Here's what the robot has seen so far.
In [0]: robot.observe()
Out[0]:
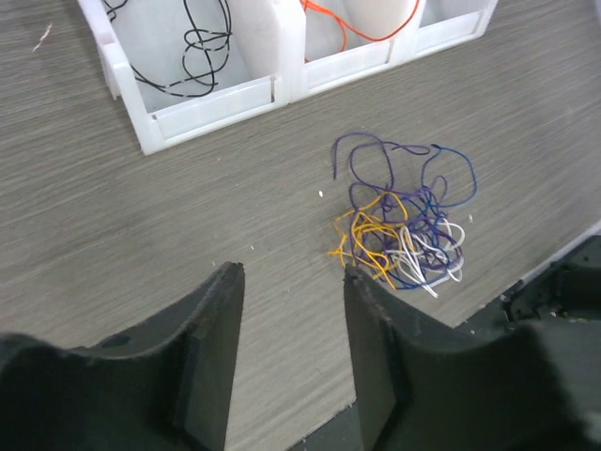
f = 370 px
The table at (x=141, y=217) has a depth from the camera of 279 millimetres.
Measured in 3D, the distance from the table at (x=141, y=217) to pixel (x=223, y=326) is 202 millimetres.
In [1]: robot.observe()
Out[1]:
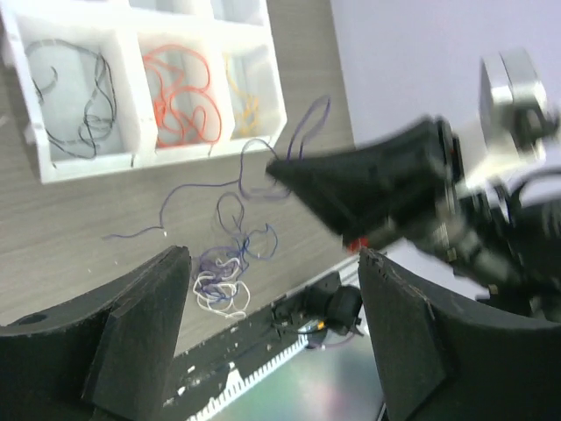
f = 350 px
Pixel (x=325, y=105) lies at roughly 775 millimetres from the camera.
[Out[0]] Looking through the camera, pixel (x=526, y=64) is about 456 millimetres away.
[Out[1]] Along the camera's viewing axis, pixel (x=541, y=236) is 216 millimetres out.
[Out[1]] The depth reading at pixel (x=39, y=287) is 418 millimetres.
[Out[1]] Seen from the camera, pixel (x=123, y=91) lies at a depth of 439 millimetres.
